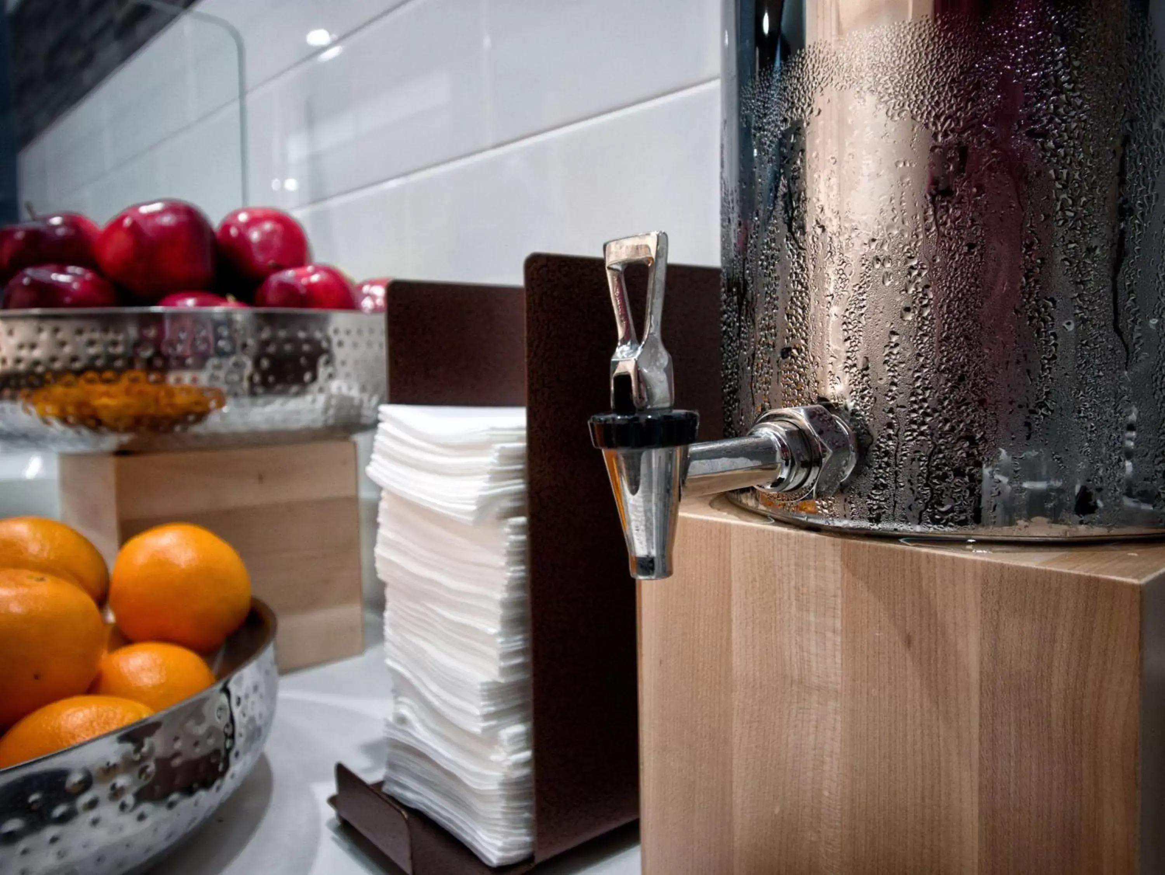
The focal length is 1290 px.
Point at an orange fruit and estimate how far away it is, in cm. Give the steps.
Pixel: (179, 587)
Endpoints: (111, 577), (249, 598)
Span in pixels = √((249 − 111)² + (598 − 577)²) = 140 px
True span ≈ 7.4 cm
Depth = focal length × true span / span in pixels = 1290 × 7.4 / 140 = 68.2 cm
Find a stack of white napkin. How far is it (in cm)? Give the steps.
Pixel: (456, 621)
Endpoints: (442, 408), (487, 862)
Span in pixels = √((487 − 442)² + (862 − 408)²) = 456 px
True span ≈ 20.7 cm
Depth = focal length × true span / span in pixels = 1290 × 20.7 / 456 = 58.6 cm
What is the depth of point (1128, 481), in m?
0.46
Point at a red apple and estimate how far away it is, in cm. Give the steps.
Pixel: (159, 250)
Endpoints: (97, 252), (213, 247)
Span in pixels = √((213 − 97)² + (252 − 247)²) = 116 px
True span ≈ 7.1 cm
Depth = focal length × true span / span in pixels = 1290 × 7.1 / 116 = 79.0 cm
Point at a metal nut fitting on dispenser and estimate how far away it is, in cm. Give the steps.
Pixel: (820, 446)
Endpoints: (798, 407), (839, 488)
Span in pixels = √((839 − 798)² + (488 − 407)²) = 91 px
True span ≈ 3.3 cm
Depth = focal length × true span / span in pixels = 1290 × 3.3 / 91 = 46.8 cm
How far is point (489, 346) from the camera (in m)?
0.69
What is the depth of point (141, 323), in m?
0.74
